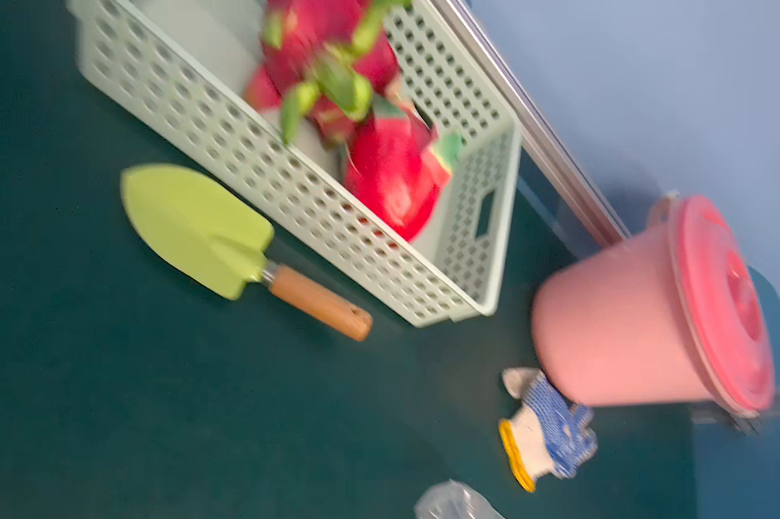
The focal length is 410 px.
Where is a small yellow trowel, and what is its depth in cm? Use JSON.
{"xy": [193, 221], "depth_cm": 27.8}
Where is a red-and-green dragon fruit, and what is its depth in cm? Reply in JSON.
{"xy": [401, 160], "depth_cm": 31.8}
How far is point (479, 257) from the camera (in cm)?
35.8
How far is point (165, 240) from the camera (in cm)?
26.6
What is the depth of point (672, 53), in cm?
43.3
